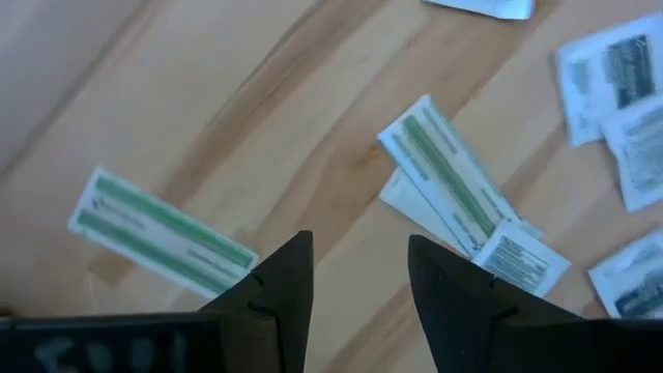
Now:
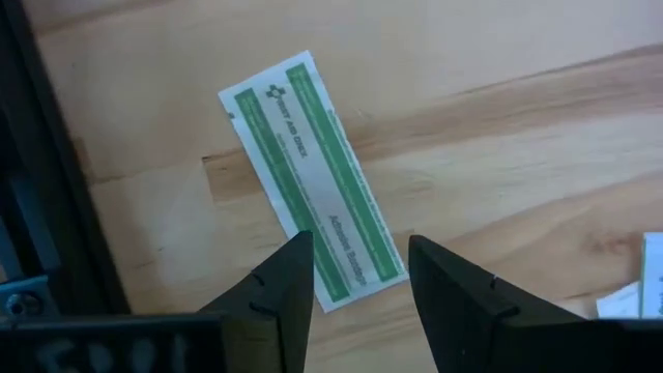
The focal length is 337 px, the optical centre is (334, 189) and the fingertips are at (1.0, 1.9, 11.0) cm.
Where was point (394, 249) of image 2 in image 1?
[238, 246]
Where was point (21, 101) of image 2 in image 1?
out of view
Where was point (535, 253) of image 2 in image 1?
[325, 190]
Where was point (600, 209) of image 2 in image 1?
[345, 138]
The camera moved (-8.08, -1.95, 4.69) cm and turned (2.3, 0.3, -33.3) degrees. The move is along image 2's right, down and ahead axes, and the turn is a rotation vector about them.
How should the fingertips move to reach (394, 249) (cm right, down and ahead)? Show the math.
Match in image 1: (238, 246)
Lens distortion: small
Without the rotation = (238, 246) rotated by (-2.3, -0.3, 33.3) degrees = (216, 196)
Disparity in x = 216 − 394 = -178 px
Pixels from centre = 216 − 334 = -118 px
Depth = (focal length × move right − pixels from centre × move ahead) ÷ disparity = (337 × (-8.08) − (-118) × 4.69) ÷ (-178) = (-2722.96 − (-553.42)) ÷ (-178) = -2169.54 ÷ (-178) = 12.2 cm
Right of the camera = (x − centre x) × depth ÷ focal length = (394 − 334) × 12.2 ÷ 337 = 2.2 cm
Down from the camera = (y − centre y) × depth ÷ focal length = (249 − 189) × 12.2 ÷ 337 = 2.2 cm
Offset = (right, down, depth) − fingertips = (2.2, 2.2, 12.2) − (1.0, 1.9, 11.0) = (1.2, 0.3, 1.2) cm
Is that point where the fingertips would close? maybe
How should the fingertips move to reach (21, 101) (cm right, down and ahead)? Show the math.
Match in image 1: out of view, so can't triangulate
Estimated depth ≈ 11.2 cm
Right of the camera ≈ -10.6 cm
Down from the camera ≈ -3.0 cm
Offset = (right, down, depth) − fingertips = (-10.6, -3.0, 11.2) − (1.0, 1.9, 11.0) = (-11.6, -4.9, 0.2) cm
Is that point where the fingertips would close? no
